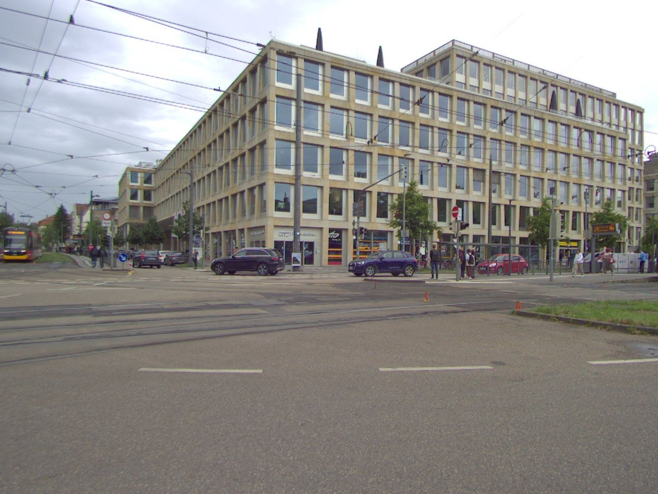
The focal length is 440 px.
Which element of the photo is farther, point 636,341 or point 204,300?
point 204,300

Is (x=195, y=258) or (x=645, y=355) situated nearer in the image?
(x=645, y=355)

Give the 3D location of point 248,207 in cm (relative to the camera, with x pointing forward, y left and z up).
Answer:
(4306, 798, 376)

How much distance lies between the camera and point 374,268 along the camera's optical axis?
26295mm

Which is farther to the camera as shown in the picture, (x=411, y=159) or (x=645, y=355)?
(x=411, y=159)

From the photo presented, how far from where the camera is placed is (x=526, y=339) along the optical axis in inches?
286

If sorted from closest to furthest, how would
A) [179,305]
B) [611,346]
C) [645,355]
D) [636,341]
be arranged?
[645,355], [611,346], [636,341], [179,305]

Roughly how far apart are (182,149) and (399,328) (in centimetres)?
7039

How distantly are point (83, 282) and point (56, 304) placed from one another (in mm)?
6531

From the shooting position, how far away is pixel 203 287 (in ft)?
51.3

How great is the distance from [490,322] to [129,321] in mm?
7160

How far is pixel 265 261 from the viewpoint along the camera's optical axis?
26057mm

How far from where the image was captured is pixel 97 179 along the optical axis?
3073 centimetres

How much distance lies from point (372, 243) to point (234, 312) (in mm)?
34934

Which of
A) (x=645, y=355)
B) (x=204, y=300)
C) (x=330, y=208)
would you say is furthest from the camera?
(x=330, y=208)

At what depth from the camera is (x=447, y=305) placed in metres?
11.7

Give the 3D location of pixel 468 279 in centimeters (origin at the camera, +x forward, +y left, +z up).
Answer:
(2249, -713, -158)

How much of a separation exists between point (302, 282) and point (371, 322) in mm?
10233

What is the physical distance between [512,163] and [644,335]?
5131cm

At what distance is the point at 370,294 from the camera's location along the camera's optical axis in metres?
14.1

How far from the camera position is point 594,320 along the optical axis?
887 cm

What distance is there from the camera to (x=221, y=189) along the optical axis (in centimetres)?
5022

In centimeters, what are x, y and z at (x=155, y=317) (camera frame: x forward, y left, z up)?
(884, 355, -139)
